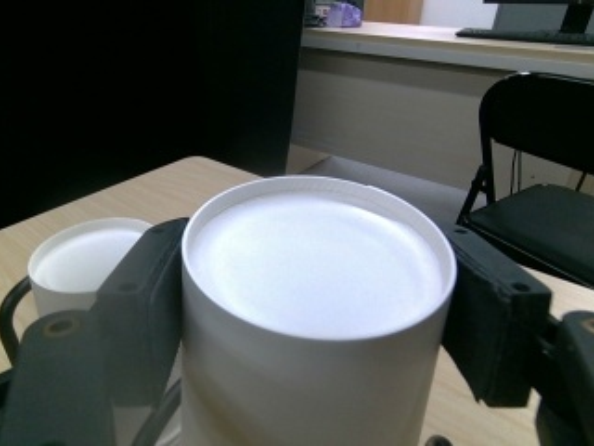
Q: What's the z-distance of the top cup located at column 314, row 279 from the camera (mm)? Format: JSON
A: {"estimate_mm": 82}
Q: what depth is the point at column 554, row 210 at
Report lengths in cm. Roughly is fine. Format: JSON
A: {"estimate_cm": 101}
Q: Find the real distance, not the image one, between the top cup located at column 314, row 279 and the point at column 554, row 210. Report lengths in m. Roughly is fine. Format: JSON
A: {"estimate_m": 1.12}
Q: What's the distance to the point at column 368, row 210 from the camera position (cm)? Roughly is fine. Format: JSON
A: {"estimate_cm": 11}
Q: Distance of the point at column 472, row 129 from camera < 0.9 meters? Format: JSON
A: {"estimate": false}
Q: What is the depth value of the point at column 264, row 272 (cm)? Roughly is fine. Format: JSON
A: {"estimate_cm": 8}
